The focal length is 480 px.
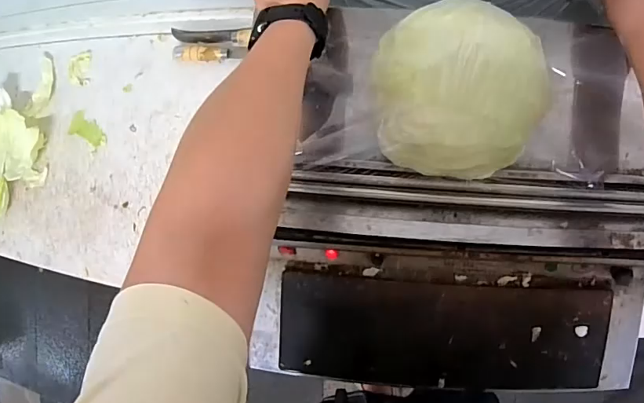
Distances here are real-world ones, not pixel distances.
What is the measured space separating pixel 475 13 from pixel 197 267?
0.31 metres

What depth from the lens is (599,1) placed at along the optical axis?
1.358 ft

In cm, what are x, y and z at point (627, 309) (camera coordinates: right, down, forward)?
(36.5, 14.0, 49.1)

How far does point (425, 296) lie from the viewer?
0.53m

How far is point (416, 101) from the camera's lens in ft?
1.32

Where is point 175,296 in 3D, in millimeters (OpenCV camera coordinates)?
(-80, 52, 251)

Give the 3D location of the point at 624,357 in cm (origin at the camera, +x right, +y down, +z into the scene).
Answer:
(36.6, 20.3, 49.1)

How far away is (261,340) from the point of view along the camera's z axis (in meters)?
0.58

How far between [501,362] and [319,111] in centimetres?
35.3

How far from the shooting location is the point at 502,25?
377 millimetres

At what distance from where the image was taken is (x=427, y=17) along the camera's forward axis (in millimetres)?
395

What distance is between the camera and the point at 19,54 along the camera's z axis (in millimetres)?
848

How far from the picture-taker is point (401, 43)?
40.7 cm

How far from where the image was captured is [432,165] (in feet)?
1.40

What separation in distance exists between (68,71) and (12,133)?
176 millimetres
